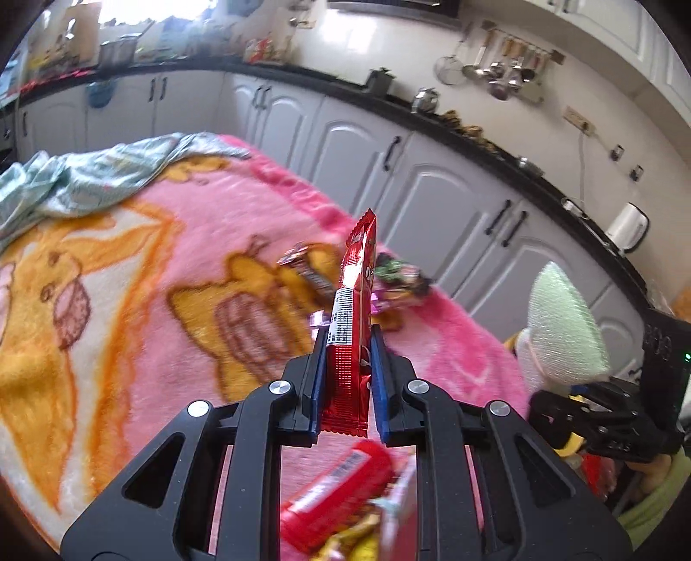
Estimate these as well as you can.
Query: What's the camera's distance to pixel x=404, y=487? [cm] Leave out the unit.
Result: 12.3
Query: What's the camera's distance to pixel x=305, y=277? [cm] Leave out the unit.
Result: 26.9
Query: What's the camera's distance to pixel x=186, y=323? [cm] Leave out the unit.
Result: 19.6
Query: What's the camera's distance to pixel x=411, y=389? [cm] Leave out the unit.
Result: 7.5
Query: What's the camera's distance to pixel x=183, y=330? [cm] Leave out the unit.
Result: 19.0
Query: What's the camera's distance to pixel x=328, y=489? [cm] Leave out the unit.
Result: 12.1
